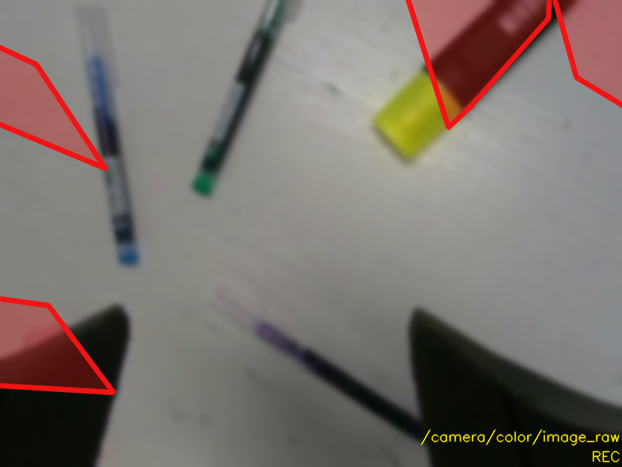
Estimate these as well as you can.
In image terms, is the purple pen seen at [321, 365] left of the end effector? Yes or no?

No.

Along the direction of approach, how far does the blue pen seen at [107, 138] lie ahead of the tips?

In the gripper's forward direction, the gap from the tips to the blue pen seen at [107, 138] measures 140 millimeters.

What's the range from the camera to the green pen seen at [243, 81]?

The depth of the green pen seen at [243, 81] is 252 millimeters.

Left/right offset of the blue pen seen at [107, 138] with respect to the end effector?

The left-right offset of the blue pen seen at [107, 138] with respect to the end effector is 92 millimeters left.

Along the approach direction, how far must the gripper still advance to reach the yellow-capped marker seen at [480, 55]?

To be level with the yellow-capped marker seen at [480, 55], the gripper must still advance 130 millimeters.

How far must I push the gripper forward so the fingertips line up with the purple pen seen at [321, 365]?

The along-axis distance from the fingertips to the purple pen seen at [321, 365] works out to 42 millimeters.

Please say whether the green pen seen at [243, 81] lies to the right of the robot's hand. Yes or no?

No.

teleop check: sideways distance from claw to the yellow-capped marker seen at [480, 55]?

The left/right gap between the gripper fingers and the yellow-capped marker seen at [480, 55] measures 90 millimeters right.

